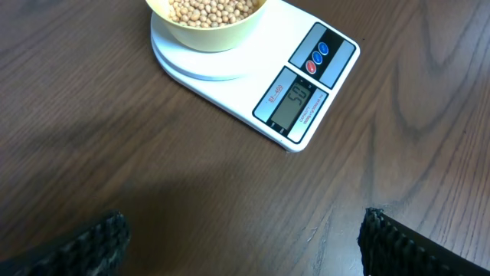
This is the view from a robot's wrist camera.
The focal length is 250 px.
teleop here, will the display at (295,100) fit between the pads at 0.9 centimetres open? True or false?

false

Depth reading at the display at (295,100)?

Close to 25.1 centimetres.

